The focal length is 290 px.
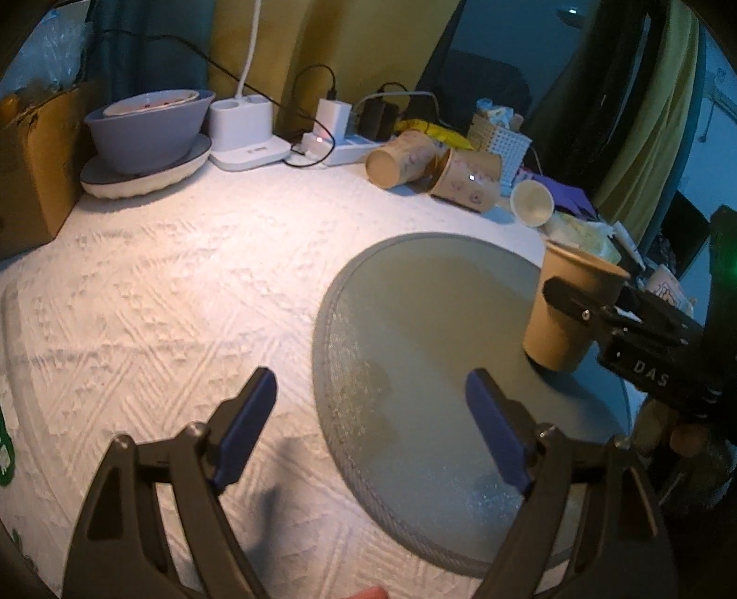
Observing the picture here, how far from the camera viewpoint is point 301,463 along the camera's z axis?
0.117m

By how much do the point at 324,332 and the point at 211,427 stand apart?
10.3 centimetres

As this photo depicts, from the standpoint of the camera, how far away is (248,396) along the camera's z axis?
0.297ft

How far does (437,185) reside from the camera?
1.082 feet

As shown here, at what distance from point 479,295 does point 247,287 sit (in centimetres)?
18.5

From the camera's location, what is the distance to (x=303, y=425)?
131mm

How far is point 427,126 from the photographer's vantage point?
0.416m

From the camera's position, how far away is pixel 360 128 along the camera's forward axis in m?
0.394

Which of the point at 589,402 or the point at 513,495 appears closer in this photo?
the point at 513,495

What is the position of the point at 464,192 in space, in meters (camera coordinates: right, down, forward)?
(0.122, -0.135, 0.332)

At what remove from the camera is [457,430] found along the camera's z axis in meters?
0.146

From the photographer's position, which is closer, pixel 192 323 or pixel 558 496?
pixel 558 496

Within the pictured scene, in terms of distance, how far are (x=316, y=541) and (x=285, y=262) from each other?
181mm

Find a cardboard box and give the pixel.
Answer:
(29, 168)

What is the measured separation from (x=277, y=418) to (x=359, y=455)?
0.146 ft

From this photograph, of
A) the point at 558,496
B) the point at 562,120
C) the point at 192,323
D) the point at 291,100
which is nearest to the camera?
the point at 558,496

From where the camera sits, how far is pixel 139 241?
6.88 inches

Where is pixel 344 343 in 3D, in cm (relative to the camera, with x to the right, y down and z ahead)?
(-1.4, 2.6, 16.9)
